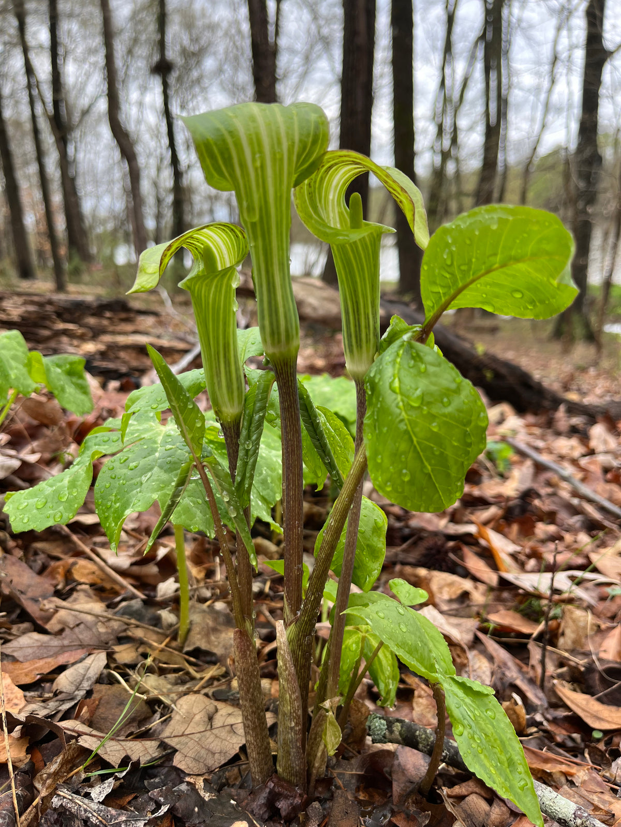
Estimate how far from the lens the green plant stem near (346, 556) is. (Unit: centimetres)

23.2 centimetres.

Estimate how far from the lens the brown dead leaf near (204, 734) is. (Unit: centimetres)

28.5 centimetres.

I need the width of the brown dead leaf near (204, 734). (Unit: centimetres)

3.4 centimetres.

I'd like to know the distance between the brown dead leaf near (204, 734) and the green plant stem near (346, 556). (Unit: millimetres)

120 millimetres.

